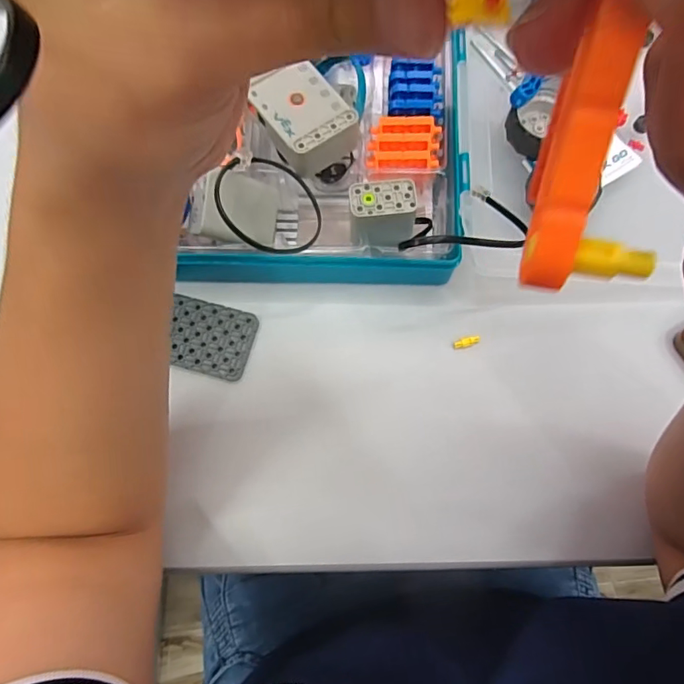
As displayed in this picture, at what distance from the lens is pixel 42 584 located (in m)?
0.21

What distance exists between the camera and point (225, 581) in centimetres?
47.6

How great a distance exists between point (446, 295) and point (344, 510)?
17.2 cm

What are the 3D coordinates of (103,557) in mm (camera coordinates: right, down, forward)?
(-117, 107, 235)

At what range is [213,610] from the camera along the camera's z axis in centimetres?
47.3

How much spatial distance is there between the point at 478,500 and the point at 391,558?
7.1 cm

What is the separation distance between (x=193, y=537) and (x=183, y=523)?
1.1 centimetres

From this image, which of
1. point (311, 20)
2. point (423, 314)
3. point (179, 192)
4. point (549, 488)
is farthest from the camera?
point (423, 314)

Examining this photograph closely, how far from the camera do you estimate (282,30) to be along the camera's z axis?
0.10 metres

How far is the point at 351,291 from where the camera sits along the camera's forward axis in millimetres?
359

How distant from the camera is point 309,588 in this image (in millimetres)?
430

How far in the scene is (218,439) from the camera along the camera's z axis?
0.34m

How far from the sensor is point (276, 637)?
420mm

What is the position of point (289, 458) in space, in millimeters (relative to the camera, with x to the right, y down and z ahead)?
(-36, 84, 334)

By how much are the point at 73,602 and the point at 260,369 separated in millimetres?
180

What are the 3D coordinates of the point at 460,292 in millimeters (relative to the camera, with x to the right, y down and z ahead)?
(89, -35, 355)

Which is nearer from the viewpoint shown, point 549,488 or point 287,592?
point 549,488

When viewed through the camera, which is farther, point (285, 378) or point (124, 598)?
point (285, 378)

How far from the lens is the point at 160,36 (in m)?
0.10

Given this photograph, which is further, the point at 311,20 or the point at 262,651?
the point at 262,651

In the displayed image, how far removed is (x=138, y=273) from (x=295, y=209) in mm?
213

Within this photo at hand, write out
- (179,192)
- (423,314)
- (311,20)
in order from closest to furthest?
(311,20), (179,192), (423,314)

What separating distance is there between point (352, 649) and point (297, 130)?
34.4 centimetres
